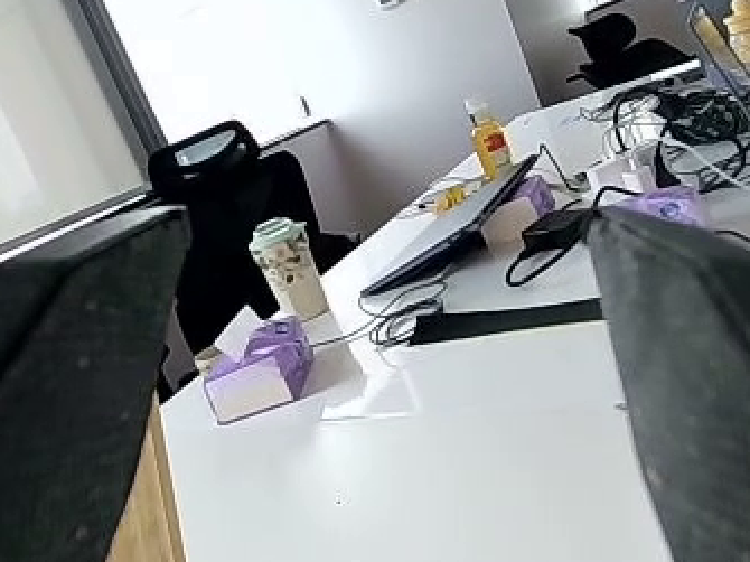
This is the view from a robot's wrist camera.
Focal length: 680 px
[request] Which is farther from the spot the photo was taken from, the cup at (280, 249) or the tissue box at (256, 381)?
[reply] The cup.
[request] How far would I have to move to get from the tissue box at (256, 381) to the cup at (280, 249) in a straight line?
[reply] 25.6 centimeters.
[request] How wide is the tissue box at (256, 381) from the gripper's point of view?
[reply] 7.7 centimeters.
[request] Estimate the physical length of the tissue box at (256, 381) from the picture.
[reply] 12.7 centimeters.
